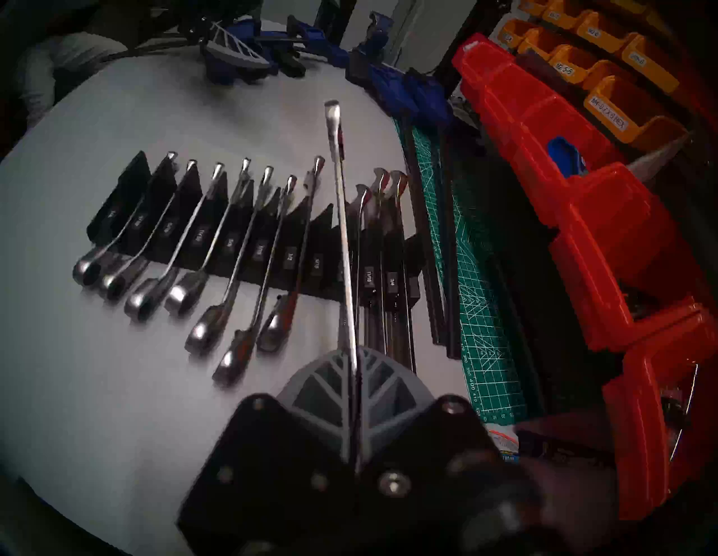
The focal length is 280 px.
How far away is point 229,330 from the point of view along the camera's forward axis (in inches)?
6.19

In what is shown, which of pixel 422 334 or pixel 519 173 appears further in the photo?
pixel 519 173

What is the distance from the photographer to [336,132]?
0.448 feet

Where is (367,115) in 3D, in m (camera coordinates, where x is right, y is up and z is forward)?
(0.020, 0.232, 0.380)

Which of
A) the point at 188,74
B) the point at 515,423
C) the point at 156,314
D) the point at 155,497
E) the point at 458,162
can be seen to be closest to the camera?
the point at 155,497

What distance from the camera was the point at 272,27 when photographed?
0.460 meters

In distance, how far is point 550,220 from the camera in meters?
0.190

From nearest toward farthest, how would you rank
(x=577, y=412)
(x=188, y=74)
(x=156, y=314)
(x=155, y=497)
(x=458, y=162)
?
(x=155, y=497), (x=156, y=314), (x=577, y=412), (x=188, y=74), (x=458, y=162)

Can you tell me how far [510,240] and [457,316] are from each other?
0.182m

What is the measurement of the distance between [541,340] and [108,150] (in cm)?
43.6

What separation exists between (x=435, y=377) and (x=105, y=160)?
1.010 ft

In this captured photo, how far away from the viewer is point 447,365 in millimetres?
202

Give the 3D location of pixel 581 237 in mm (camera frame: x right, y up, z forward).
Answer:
(141, 24, 151)

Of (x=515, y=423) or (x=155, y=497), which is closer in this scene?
(x=155, y=497)

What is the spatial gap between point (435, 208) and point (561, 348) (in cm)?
20.7

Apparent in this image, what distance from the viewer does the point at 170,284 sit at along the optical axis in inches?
6.10

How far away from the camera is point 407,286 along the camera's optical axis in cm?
19.4

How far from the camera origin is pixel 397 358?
16.2 centimetres

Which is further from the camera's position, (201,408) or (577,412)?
(577,412)

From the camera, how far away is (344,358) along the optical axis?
10.2 centimetres

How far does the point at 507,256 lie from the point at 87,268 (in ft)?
1.246

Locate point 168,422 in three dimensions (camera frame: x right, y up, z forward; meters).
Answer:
(-0.093, -0.073, 0.121)

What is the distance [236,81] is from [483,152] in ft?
1.252
